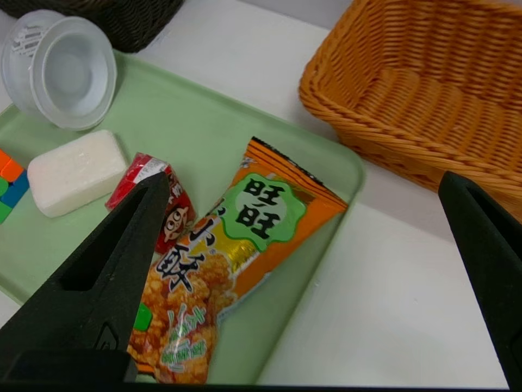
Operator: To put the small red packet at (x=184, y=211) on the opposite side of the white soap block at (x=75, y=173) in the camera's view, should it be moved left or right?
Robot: left
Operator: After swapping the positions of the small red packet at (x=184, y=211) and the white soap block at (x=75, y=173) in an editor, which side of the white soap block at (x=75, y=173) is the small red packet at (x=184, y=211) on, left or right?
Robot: left
